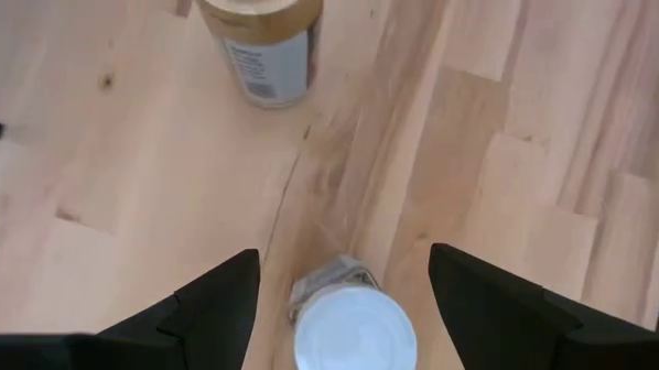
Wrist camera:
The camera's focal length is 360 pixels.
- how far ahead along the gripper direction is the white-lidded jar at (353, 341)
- approx. 0.8 centimetres
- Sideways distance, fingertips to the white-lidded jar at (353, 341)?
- right 0.6 centimetres
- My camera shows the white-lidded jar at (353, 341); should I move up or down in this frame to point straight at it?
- down
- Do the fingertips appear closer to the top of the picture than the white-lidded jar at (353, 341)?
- yes
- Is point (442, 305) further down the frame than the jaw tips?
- yes
